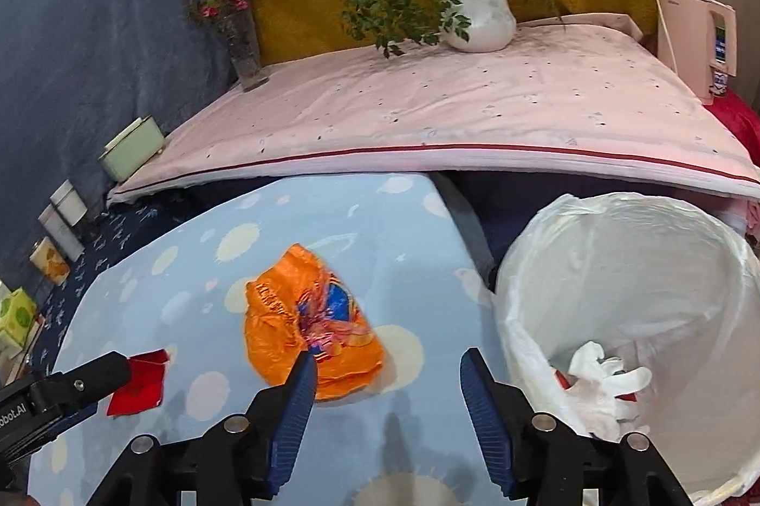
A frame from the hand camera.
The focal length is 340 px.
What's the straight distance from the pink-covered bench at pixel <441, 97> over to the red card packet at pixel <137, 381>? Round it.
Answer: 20 inches
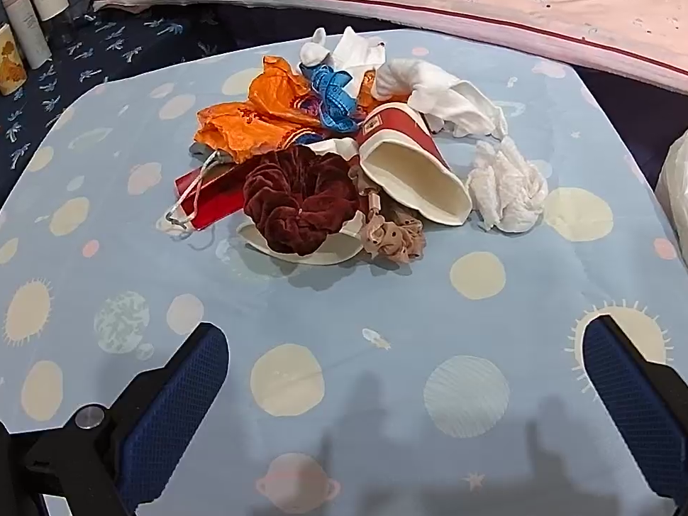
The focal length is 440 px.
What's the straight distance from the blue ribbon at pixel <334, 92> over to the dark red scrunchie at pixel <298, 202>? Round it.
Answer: 5 inches
